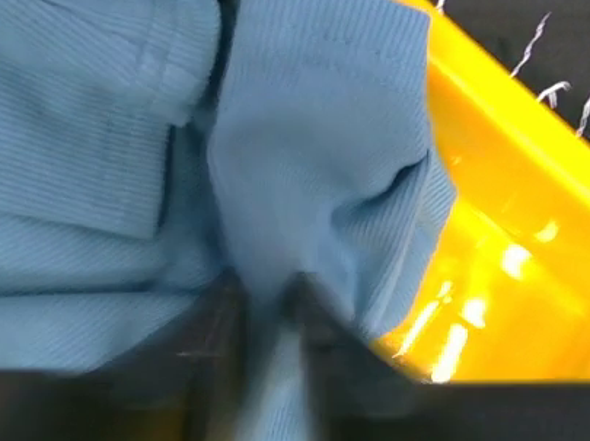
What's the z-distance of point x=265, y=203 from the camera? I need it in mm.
128 mm

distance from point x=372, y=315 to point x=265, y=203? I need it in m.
0.049 m

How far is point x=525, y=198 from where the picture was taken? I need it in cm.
16.2 cm

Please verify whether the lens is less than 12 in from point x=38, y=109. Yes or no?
Yes

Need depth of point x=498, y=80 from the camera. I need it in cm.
13.0 cm

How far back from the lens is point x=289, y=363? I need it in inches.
5.8 in

